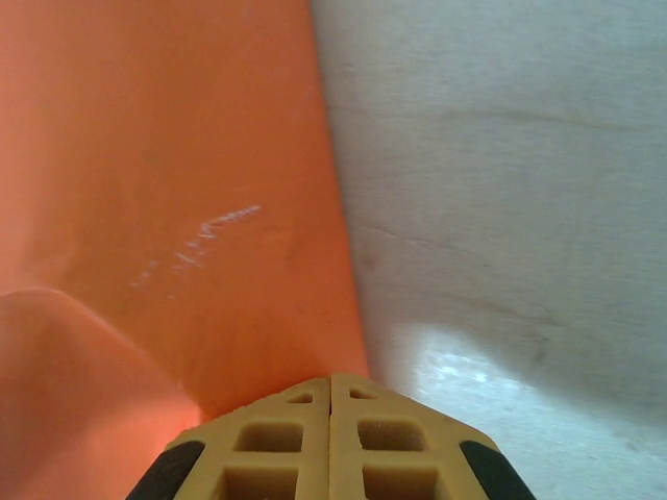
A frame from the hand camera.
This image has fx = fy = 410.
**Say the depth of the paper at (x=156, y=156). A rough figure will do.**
11 centimetres

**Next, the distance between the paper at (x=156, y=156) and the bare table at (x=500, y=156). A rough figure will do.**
9 centimetres

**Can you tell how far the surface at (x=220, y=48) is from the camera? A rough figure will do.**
11 centimetres

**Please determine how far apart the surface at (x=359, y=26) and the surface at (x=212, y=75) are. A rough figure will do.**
4 centimetres

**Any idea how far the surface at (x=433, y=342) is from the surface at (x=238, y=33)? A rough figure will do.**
10 centimetres

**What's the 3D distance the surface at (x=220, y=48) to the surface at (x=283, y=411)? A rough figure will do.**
9 centimetres

